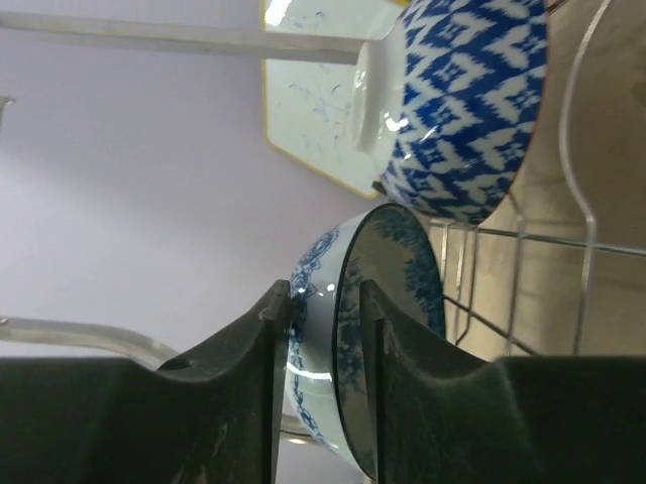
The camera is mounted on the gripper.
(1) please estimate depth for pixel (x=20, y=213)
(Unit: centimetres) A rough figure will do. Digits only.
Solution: 65
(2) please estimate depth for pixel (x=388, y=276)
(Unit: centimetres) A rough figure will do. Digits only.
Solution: 20
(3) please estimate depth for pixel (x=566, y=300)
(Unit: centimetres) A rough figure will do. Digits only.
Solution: 19
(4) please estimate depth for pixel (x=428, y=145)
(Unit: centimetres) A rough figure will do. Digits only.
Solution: 15
